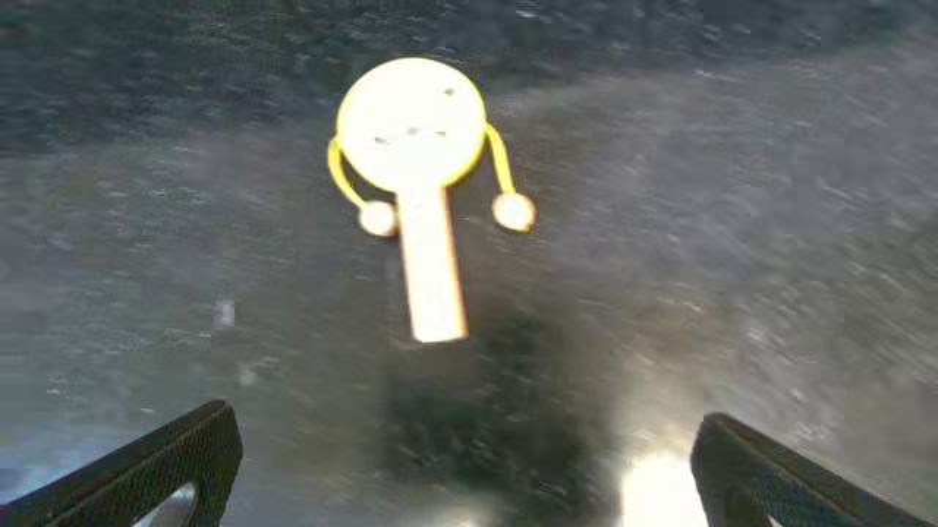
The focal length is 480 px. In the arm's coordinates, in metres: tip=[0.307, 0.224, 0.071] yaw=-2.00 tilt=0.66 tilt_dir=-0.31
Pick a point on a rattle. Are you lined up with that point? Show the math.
Rattle: pixel (415, 129)
Going straight down, the gripper lands at: (484, 390)
Offset right in the picture ≈ -0.024 m
Offset up in the picture ≈ 0.087 m
Picture right, in the arm's axes = (cos(yaw), sin(yaw)) = (cos(-2.00), sin(-2.00)) = (-0.416, -0.909)
Picture up, in the arm's axes = (-sin(yaw), cos(yaw)) = (0.909, -0.416)
Move = offset right * picture right + offset up * picture up = -0.024 * (-0.416, -0.909) + 0.087 * (0.909, -0.416) = (0.089, -0.014) m
New position = tip + move = (0.307, 0.224) + (0.089, -0.014) = (0.396, 0.210) m
Length of the move = sqrt(0.089^2 + (-0.014)^2) = 0.090 m
Lined up (within 0.02 m)? 0.090 >= 0.02, so no
